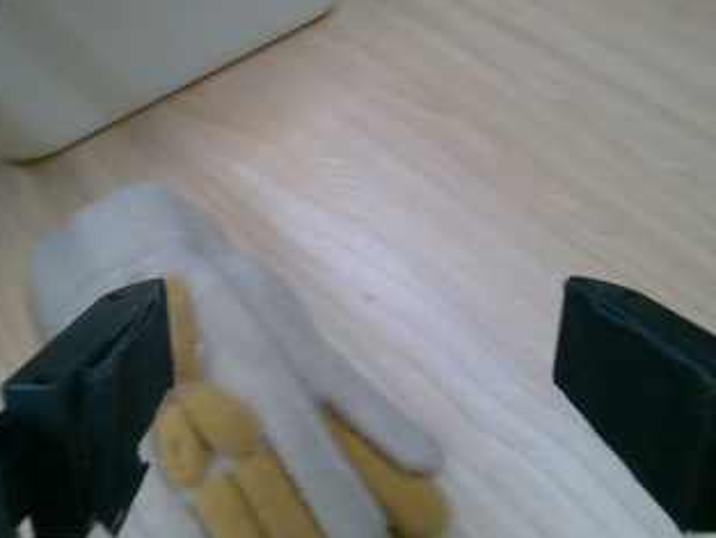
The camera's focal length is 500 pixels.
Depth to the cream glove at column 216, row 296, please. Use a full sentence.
Along the camera's viewing axis, the cream glove at column 216, row 296 is 19.2 centimeters out.

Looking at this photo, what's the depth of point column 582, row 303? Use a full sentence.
Along the camera's viewing axis, point column 582, row 303 is 8.9 centimeters out.

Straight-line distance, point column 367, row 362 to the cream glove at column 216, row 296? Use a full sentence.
The Euclidean distance from point column 367, row 362 to the cream glove at column 216, row 296 measures 7.3 centimeters.

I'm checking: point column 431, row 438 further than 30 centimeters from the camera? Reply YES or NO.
NO.

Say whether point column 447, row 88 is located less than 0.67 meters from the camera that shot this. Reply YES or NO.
YES.

